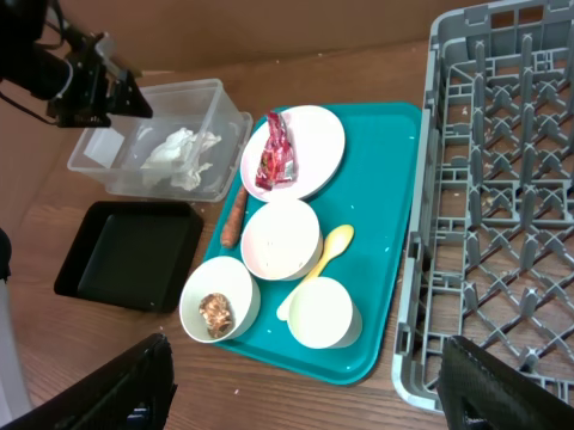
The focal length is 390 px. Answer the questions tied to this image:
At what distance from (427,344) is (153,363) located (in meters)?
0.406

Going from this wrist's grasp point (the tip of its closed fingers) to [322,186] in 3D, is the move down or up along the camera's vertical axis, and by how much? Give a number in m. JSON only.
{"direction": "up", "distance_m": 0.078}

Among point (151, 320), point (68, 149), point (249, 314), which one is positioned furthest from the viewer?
point (68, 149)

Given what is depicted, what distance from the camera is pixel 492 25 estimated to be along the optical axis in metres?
0.507

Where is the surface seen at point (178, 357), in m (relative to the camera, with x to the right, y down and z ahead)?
(-0.160, 0.213, 0.585)

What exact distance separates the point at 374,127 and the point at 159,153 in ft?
1.387

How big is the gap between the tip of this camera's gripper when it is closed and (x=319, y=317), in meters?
0.341

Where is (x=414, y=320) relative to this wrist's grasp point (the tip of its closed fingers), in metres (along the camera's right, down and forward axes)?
(0.126, 0.073, 0.294)

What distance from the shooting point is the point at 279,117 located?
662 mm

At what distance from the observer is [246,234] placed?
0.565 m

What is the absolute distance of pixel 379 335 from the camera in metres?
0.459

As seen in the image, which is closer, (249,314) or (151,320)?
(249,314)

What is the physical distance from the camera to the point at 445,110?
21.22 inches

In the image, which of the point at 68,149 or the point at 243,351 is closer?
the point at 243,351

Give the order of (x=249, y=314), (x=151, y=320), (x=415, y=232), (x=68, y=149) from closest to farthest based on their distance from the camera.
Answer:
(x=415, y=232), (x=249, y=314), (x=151, y=320), (x=68, y=149)

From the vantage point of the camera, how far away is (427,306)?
44.3 cm

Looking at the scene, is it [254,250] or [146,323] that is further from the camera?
[146,323]

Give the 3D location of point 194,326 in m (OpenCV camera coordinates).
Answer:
(-0.129, 0.156, 0.549)

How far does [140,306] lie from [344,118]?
1.502ft

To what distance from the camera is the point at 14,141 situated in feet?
3.056

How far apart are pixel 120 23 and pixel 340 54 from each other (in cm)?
49.4

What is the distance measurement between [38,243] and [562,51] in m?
1.036

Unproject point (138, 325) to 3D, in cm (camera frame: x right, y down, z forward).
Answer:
(-24.3, 18.1, 64.6)

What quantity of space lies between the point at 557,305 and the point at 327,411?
28.5 cm

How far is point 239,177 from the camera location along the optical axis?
681 mm

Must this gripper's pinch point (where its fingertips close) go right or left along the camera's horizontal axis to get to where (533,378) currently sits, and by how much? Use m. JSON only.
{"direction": "right", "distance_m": 0.241}

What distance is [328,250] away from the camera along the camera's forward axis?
1.773ft
